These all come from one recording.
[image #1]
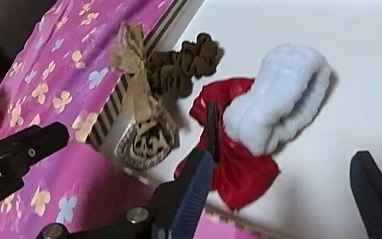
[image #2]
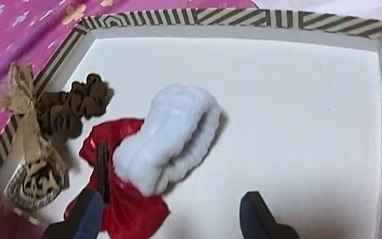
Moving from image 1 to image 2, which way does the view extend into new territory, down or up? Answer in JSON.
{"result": "up"}
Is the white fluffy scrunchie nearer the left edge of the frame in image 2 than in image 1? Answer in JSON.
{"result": "yes"}
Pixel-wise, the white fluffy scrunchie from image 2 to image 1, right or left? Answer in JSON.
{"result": "right"}
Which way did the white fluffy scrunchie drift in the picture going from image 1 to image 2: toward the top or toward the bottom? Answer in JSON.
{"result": "toward the bottom"}
